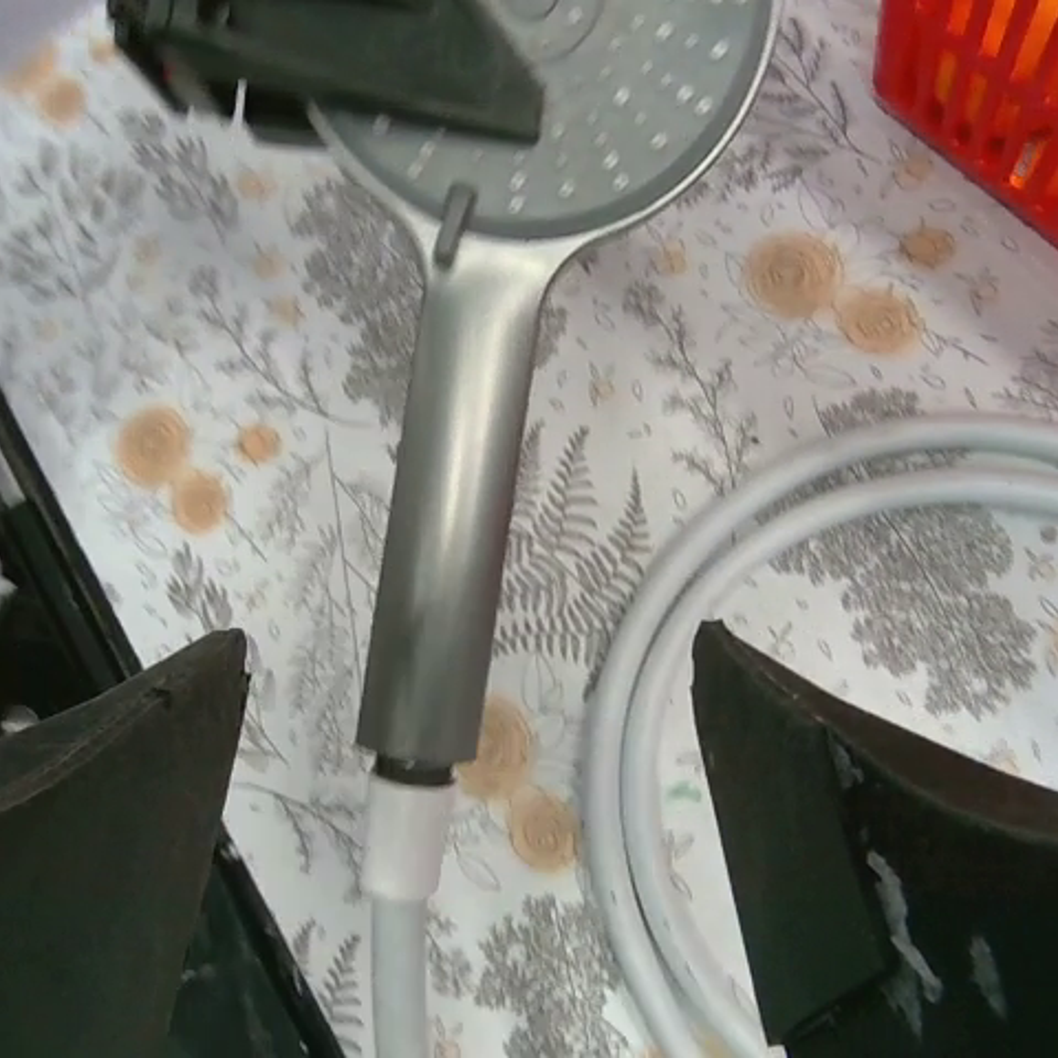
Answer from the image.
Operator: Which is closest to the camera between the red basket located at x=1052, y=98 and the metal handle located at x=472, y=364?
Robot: metal handle
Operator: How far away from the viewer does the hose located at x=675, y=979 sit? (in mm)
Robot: 318
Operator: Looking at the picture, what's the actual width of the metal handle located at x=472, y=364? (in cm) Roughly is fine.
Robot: 3
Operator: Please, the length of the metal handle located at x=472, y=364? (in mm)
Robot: 128
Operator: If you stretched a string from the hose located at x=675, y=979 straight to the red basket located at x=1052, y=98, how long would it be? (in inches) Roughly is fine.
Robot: 13
